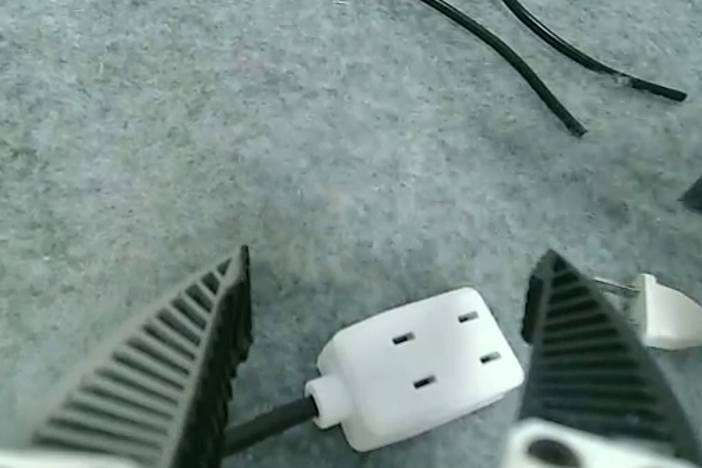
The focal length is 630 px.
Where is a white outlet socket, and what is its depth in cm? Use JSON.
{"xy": [422, 370], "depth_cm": 16.4}
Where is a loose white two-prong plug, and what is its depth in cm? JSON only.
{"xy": [673, 313], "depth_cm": 21.0}
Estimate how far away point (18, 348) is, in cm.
16.0
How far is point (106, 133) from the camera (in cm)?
20.7
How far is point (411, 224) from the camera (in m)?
0.215
